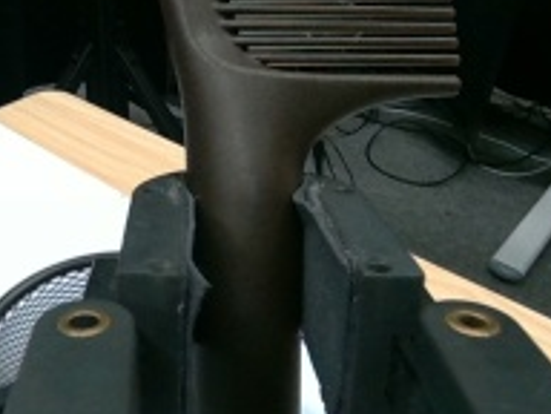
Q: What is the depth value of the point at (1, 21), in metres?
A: It's 1.024 m away.
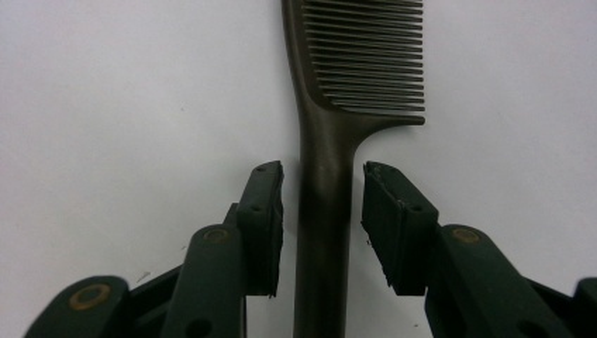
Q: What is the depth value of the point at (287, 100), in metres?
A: It's 0.114 m away.
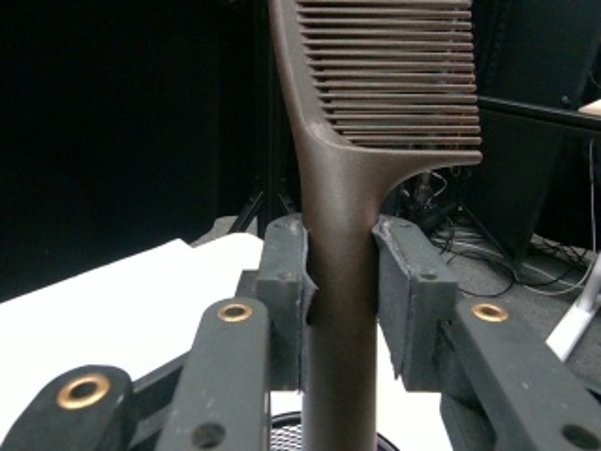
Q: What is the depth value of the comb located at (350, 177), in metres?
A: It's 0.097 m away.
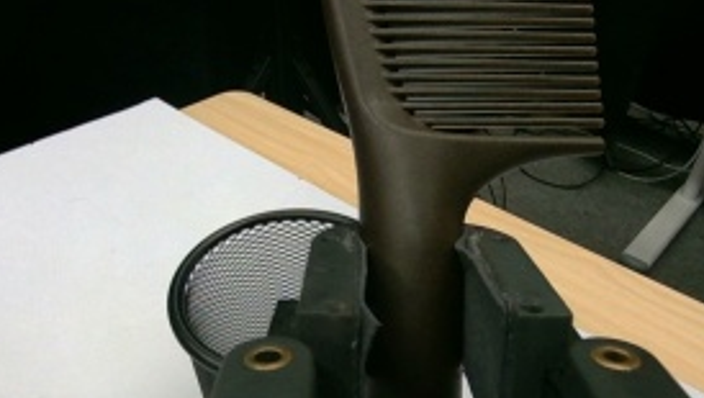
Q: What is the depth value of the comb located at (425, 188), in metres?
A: It's 0.096 m away.
